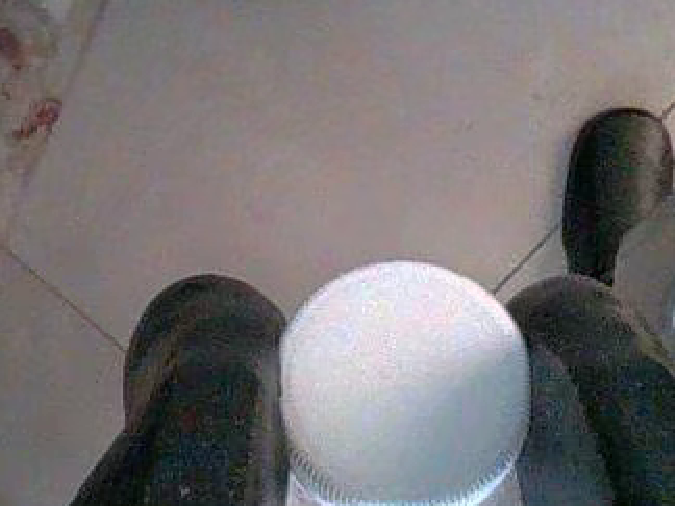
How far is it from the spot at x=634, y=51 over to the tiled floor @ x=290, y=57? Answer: 24.0 cm
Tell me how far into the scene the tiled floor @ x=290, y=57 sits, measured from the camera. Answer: 61.6 cm
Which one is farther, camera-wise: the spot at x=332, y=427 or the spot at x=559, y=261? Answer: The spot at x=559, y=261
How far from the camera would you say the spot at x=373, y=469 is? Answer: 8.3 cm
